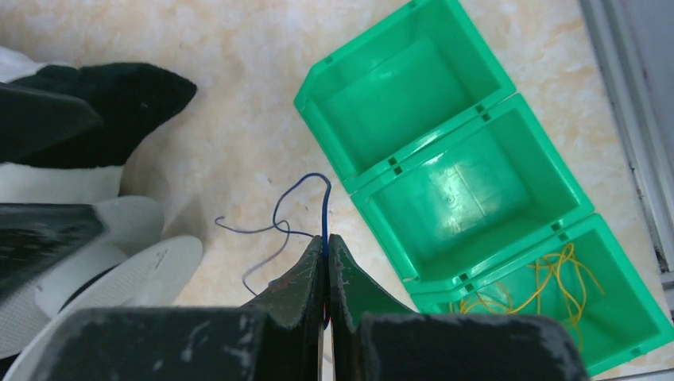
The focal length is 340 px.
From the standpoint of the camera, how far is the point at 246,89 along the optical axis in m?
0.418

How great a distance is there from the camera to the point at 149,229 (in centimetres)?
39.8

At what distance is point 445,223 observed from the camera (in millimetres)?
382

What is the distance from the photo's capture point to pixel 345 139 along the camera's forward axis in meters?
0.395

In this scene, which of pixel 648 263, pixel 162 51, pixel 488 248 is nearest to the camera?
pixel 488 248

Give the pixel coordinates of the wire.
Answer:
(325, 208)

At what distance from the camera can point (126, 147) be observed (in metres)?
0.369

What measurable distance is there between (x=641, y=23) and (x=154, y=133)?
1.884 feet

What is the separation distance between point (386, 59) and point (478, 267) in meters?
0.240

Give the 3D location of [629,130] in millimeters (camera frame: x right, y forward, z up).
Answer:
(312, 362, 67)

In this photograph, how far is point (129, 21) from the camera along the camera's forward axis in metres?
0.441

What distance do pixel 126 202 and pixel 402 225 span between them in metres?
0.285

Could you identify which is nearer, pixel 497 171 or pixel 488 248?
pixel 488 248

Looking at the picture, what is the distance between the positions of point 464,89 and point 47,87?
0.408m

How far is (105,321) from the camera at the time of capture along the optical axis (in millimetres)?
32

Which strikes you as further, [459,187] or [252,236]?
[252,236]

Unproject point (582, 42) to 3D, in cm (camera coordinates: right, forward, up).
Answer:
(25.8, 35.8, 15.9)

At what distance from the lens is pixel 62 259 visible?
0.114 meters
